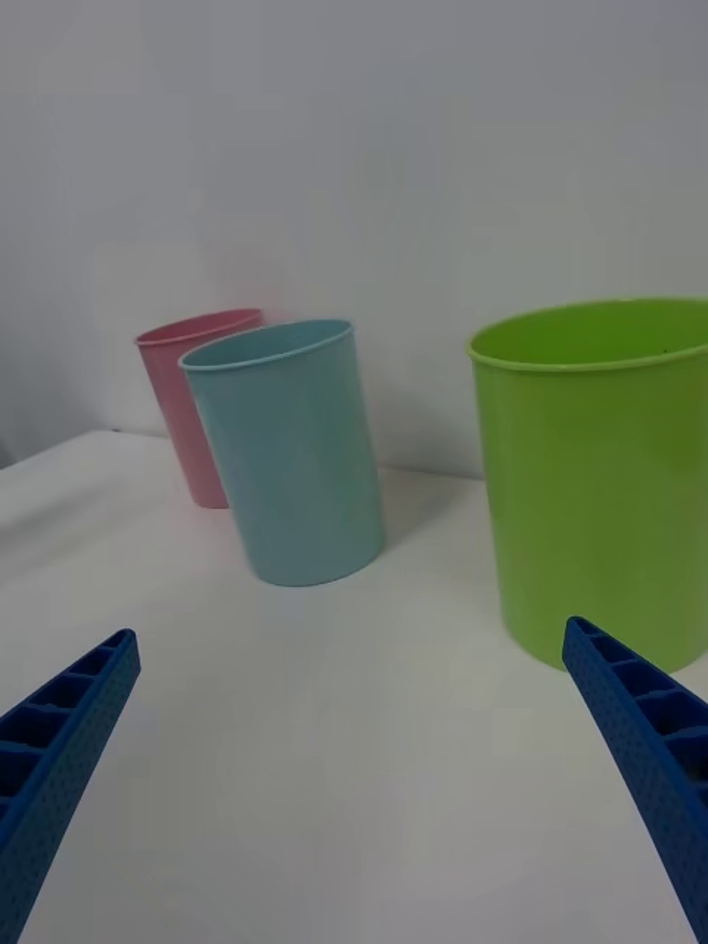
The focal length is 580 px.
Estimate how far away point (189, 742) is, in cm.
40.3
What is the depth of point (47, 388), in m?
1.189
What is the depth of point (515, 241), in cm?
49.9
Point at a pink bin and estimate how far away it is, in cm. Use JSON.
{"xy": [161, 351], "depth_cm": 64.0}
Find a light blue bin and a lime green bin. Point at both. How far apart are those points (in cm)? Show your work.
Light blue bin: pixel (288, 434), depth ≈ 46.9 cm
Lime green bin: pixel (596, 450), depth ≈ 30.7 cm
Offset in the image plane ≈ 18.1 cm
Depth offset = 46.9 − 30.7 = 16.2 cm
Straight-line distance = √(offset in the image plane² + depth offset²) = √(18.1² + 16.2²) = 24.3 cm
